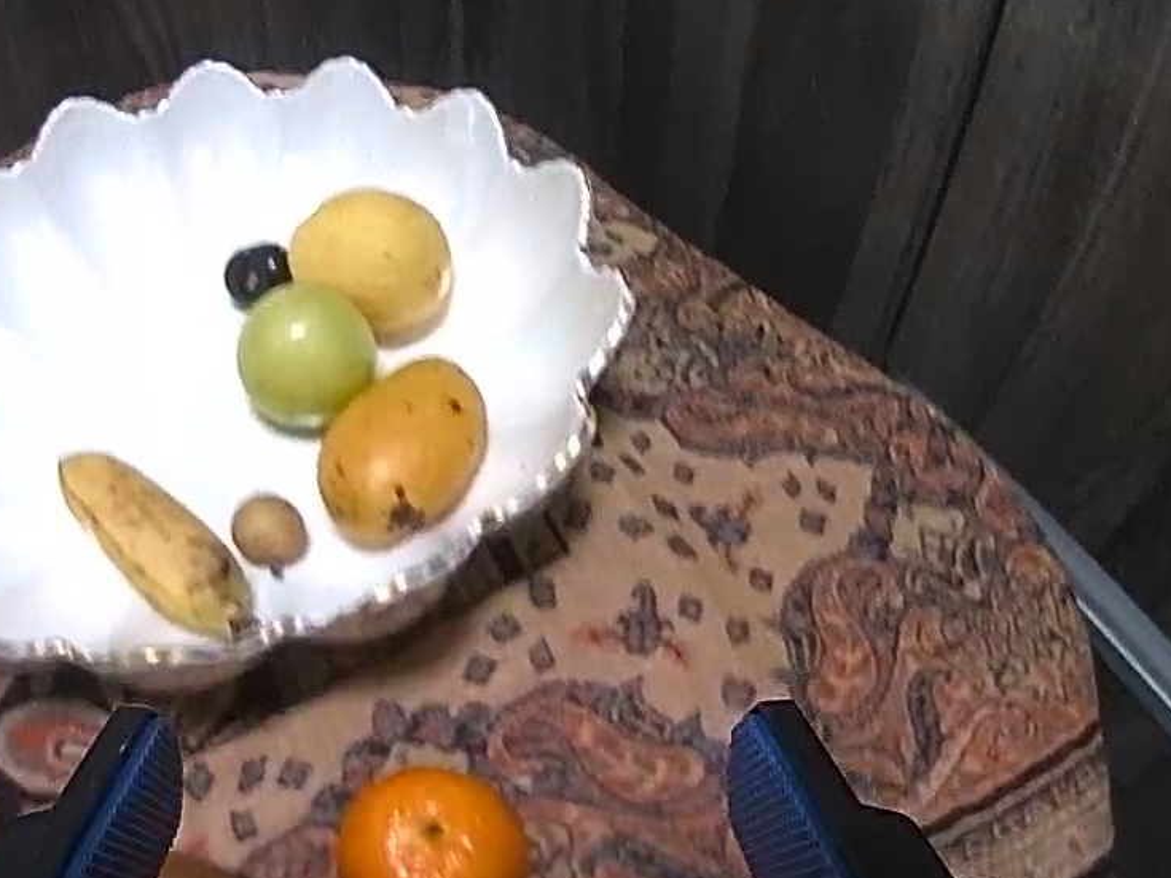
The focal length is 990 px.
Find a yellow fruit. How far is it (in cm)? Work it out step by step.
Location: (372, 262)
Edge pixels: (316, 209), (446, 309)
Apparent span = sqrt((446 - 316)**2 + (309 - 209)**2) = 164 px
Real span ~ 6.0 cm
Depth = focal length * real span / apparent span = 990 * 6.0 / 164 = 36.2 cm
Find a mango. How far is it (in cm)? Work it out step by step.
Location: (402, 453)
Edge pixels: (320, 497), (485, 414)
Apparent span = sqrt((485 - 320)**2 + (497 - 414)**2) = 185 px
Real span ~ 5.7 cm
Depth = focal length * real span / apparent span = 990 * 5.7 / 185 = 30.5 cm
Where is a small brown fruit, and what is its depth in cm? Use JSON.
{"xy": [270, 529], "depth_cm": 30.0}
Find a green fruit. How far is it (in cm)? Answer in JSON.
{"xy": [303, 356], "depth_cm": 32.3}
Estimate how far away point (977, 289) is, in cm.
36.7
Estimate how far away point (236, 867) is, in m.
0.25
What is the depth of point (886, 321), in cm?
42.0
